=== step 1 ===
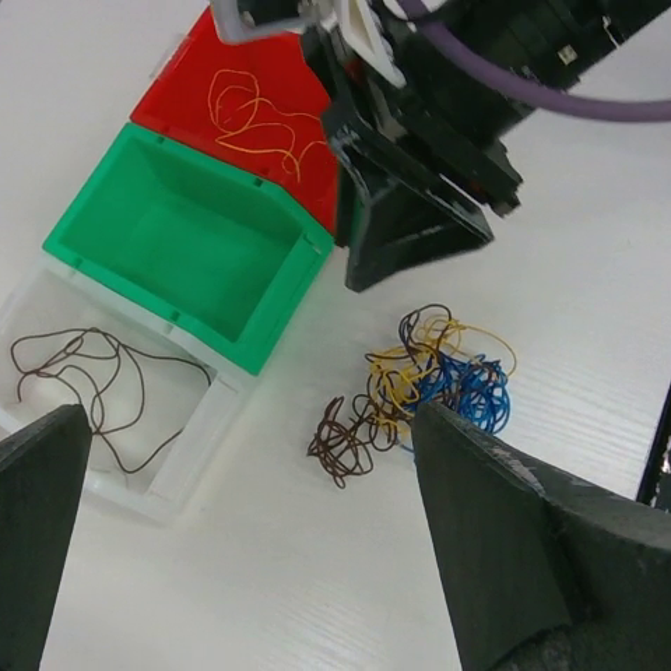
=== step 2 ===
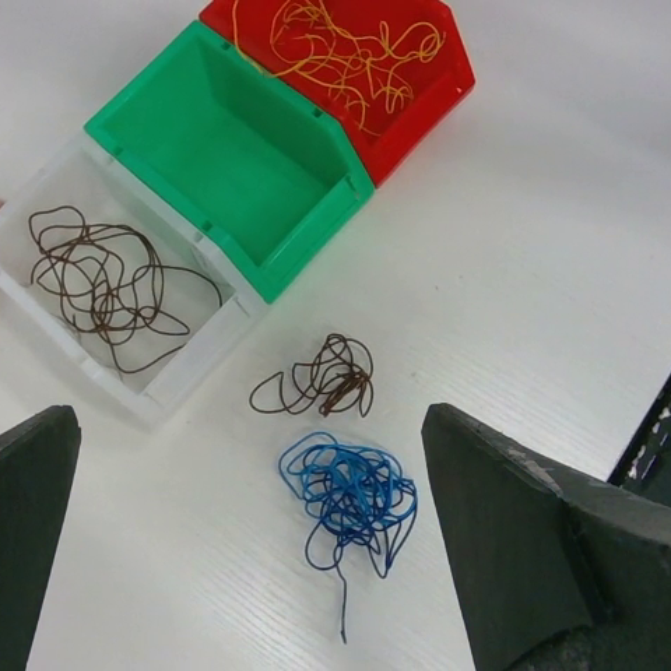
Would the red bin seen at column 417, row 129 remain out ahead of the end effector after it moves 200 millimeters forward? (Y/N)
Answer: Y
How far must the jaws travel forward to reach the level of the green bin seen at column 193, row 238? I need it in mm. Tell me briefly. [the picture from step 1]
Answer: Approximately 311 millimeters.
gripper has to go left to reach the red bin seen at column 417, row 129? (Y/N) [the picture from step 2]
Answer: N
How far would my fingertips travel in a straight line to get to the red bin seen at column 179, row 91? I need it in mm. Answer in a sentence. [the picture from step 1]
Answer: That's about 409 millimeters.
